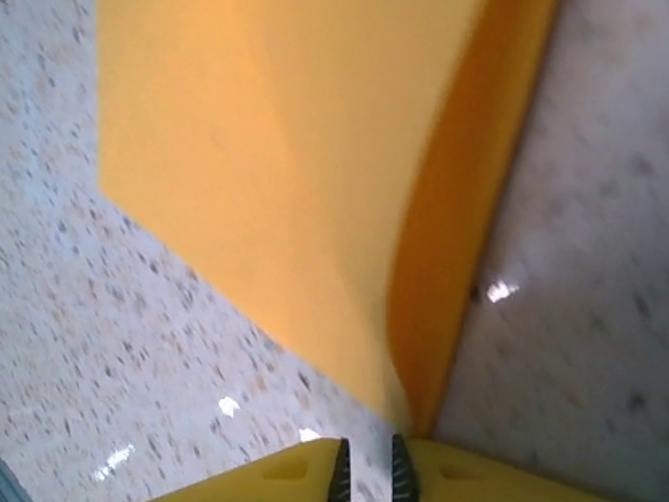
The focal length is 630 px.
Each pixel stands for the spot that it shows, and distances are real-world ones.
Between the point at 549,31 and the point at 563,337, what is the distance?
34mm

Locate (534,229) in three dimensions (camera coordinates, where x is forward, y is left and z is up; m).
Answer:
(0.070, -0.023, 0.002)

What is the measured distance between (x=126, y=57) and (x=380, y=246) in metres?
0.071

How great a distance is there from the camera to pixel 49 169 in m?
0.165

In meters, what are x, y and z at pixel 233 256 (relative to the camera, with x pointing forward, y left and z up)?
(0.112, 0.018, -0.001)

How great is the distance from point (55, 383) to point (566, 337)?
17.6 centimetres

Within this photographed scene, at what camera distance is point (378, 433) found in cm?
9.8

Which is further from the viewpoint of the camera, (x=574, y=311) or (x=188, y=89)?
(x=188, y=89)

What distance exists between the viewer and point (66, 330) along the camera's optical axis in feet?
0.601

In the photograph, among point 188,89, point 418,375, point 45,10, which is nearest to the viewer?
point 418,375

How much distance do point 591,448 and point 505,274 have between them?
0.022 metres

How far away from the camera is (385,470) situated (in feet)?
0.324

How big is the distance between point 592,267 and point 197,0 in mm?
73

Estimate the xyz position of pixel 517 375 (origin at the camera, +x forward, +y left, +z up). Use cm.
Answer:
(7.7, -2.3, -1.5)

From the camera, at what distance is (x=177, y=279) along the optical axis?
0.429 feet

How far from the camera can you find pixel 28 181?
0.579 feet

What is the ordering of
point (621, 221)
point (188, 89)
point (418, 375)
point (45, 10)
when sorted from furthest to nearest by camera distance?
point (45, 10), point (188, 89), point (418, 375), point (621, 221)

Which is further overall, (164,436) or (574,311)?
(164,436)

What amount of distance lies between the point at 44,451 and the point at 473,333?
7.92 inches

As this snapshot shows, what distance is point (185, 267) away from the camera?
12.7 cm

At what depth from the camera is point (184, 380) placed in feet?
0.457

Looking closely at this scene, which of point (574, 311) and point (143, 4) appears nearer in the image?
point (574, 311)

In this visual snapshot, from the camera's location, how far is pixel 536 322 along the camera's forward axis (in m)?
0.073
